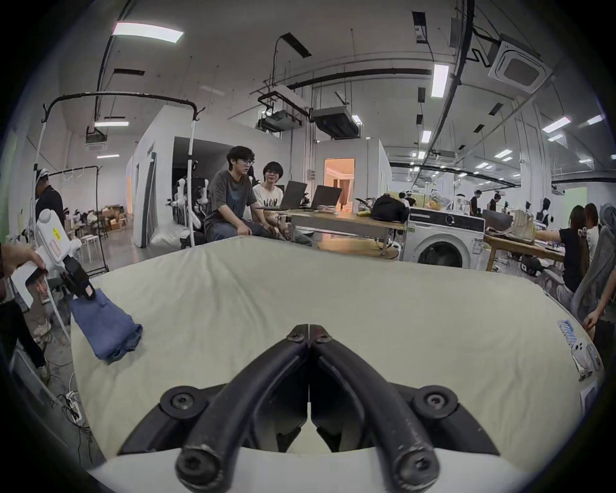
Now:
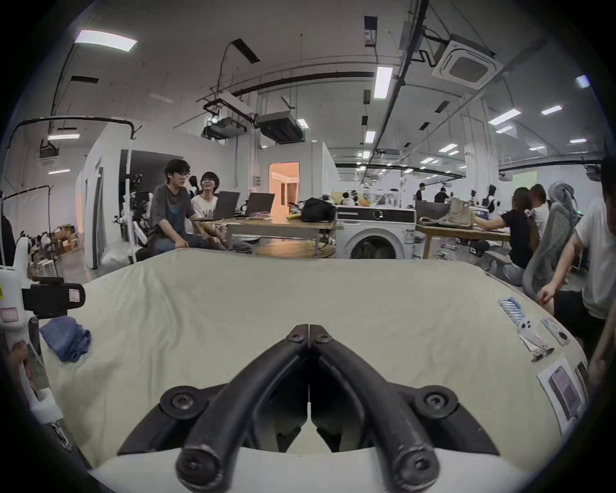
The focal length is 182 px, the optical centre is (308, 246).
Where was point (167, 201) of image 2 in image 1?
[229, 187]
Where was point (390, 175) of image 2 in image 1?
[443, 178]
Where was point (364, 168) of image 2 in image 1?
[417, 169]
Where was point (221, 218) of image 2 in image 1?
[287, 208]
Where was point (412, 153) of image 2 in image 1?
[467, 157]
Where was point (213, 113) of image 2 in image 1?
[267, 106]
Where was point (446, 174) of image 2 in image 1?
[499, 181]
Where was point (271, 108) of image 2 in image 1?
[325, 103]
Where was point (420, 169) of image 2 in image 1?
[474, 174]
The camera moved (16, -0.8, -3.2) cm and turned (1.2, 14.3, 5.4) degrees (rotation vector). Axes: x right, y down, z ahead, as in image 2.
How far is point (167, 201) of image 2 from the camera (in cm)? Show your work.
Same point in image 1: (229, 187)
Lens distortion: too large to triangulate
Depth ~ 126.1 cm
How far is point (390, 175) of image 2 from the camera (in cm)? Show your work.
Same point in image 1: (443, 178)
Lens distortion: too large to triangulate
Depth ~ 705.5 cm
